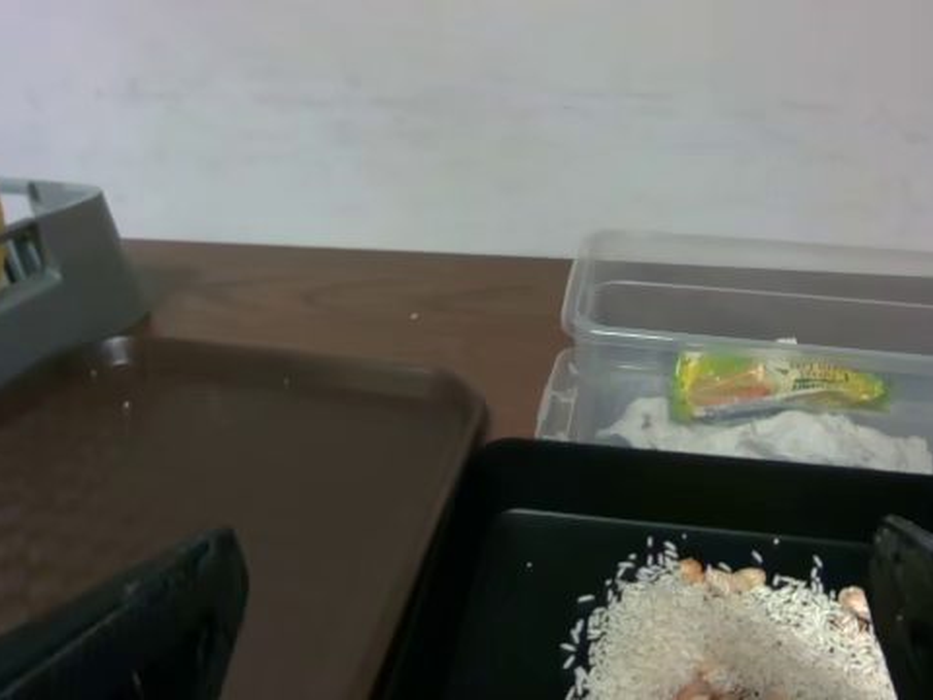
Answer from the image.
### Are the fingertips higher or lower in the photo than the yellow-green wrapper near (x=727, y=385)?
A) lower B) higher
A

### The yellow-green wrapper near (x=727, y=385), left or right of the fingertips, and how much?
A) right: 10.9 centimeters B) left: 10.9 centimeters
A

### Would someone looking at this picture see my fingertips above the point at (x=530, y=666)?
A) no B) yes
B

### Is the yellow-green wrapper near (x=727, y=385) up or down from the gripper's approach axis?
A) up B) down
B

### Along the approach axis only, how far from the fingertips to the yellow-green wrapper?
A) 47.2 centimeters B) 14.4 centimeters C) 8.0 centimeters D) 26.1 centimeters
D

